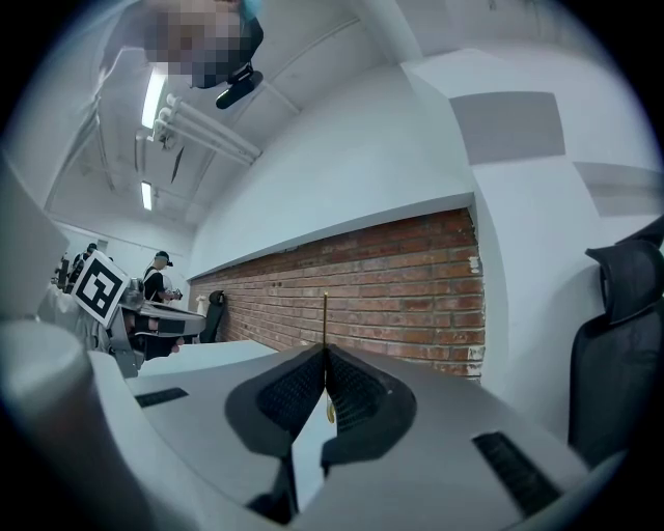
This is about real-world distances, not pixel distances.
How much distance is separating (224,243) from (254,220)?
701 mm

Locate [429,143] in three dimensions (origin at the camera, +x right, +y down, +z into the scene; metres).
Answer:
(0.399, -0.491, 0.472)

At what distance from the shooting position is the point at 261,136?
1.661m

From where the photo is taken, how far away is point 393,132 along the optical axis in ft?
1.891

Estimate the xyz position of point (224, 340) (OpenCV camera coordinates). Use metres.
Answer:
(-1.148, 0.822, 1.431)

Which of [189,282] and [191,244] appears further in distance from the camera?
[191,244]

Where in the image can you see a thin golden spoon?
[324, 322]

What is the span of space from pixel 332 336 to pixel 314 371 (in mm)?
674

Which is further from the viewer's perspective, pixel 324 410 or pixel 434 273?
pixel 434 273

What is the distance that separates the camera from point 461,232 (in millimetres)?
481

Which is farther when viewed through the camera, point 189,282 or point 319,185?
point 189,282

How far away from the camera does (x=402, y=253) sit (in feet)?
1.991

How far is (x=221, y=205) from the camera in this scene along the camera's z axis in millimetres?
2147

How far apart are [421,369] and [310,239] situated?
797 mm

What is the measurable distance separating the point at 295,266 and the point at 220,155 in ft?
8.026

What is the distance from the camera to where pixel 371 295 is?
2.119ft

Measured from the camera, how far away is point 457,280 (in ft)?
1.528

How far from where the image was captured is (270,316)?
1.019 meters
